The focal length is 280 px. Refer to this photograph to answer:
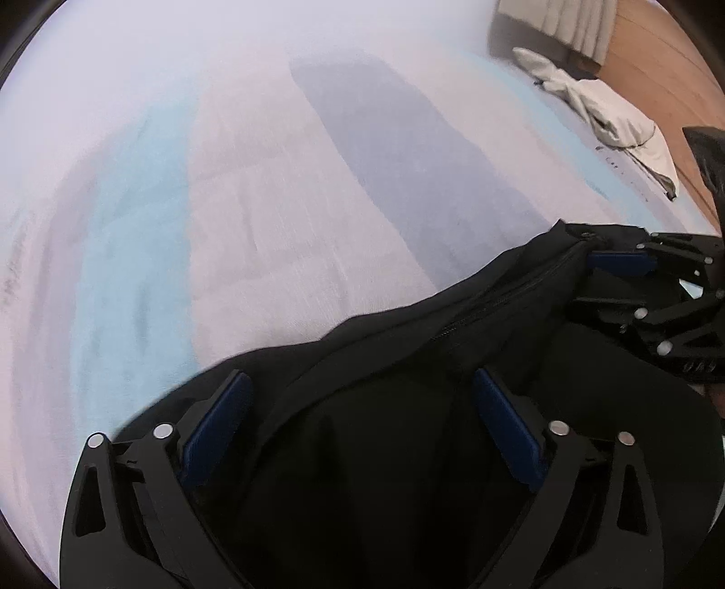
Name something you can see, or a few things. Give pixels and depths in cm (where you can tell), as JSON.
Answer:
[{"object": "black zip-up garment", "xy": [407, 430]}, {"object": "crumpled white garment", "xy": [602, 118]}, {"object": "bed sheet", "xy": [272, 204], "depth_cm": 19.5}, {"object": "pale curtain", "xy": [557, 23]}, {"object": "wooden floor", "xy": [657, 54]}]

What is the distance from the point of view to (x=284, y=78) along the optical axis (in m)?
0.306

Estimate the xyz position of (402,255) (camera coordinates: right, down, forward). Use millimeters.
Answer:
(28, -27, 173)

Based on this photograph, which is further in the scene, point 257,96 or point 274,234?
point 257,96

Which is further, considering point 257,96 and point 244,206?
point 257,96

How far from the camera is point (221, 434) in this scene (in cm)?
8.4

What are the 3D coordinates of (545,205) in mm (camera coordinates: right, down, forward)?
(173, -86, 205)

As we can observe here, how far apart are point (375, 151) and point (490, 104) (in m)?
0.233

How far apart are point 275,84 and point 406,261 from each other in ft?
1.110

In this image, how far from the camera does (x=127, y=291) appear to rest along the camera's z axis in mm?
159

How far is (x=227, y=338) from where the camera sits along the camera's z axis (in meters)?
0.145

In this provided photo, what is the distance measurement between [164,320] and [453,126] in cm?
32.6

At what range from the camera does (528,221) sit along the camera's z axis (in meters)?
0.193

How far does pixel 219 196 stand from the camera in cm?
20.2

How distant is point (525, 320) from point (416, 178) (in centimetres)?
14.1

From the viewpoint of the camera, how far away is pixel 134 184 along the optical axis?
0.218 metres

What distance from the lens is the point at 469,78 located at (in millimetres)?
330

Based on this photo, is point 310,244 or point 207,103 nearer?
point 310,244
